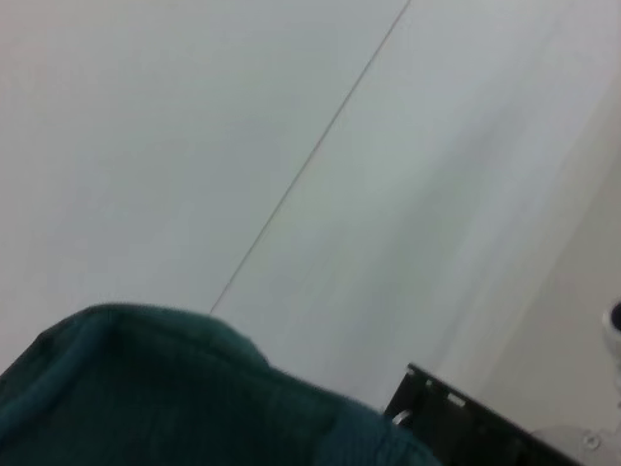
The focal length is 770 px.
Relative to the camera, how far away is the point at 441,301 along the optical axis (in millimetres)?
1029

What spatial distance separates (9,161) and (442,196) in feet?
1.854

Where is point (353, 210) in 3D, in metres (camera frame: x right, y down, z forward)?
(0.041, -0.022, 0.728)

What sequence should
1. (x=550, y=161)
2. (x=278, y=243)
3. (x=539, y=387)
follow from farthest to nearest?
(x=539, y=387), (x=550, y=161), (x=278, y=243)

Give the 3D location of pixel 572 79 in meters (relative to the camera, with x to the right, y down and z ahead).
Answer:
(0.349, -0.206, 1.051)

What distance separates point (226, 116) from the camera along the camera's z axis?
528 millimetres

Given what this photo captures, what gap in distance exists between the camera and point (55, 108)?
0.416 meters

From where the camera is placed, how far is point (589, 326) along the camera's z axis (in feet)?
4.660

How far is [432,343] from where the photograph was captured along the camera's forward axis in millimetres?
1071

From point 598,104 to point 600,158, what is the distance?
17.4 centimetres

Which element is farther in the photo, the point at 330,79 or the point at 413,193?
the point at 413,193

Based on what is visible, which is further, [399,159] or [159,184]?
[399,159]

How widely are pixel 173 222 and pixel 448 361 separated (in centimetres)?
72.5

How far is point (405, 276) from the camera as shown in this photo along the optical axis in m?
0.898

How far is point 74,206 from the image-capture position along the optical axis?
0.457 m

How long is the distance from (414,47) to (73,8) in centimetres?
36.3

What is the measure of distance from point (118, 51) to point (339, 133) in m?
0.257

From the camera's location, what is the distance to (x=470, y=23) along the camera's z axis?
0.747 metres

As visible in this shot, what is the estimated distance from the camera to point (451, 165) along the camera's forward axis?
863 millimetres

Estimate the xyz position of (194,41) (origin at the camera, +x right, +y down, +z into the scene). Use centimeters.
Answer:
(-7.1, -11.9, 47.4)

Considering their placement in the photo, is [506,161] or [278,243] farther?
[506,161]

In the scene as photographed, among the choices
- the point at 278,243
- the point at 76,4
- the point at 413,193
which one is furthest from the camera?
the point at 413,193

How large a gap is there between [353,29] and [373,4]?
0.028 metres
